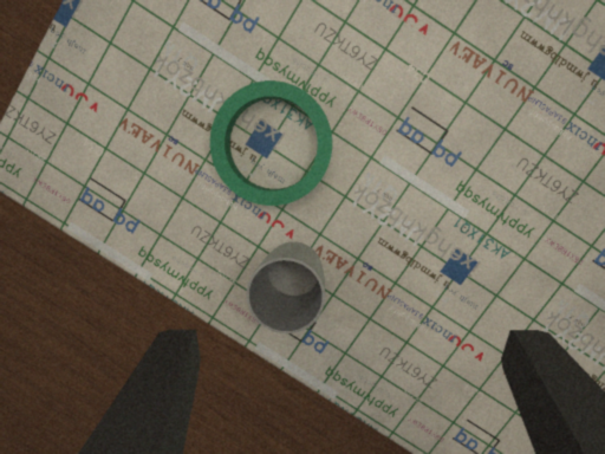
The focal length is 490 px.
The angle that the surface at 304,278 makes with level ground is 0°.
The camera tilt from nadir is 10°.
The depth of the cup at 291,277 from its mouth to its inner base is 7.7cm.
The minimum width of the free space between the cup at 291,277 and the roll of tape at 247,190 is 3.4cm.
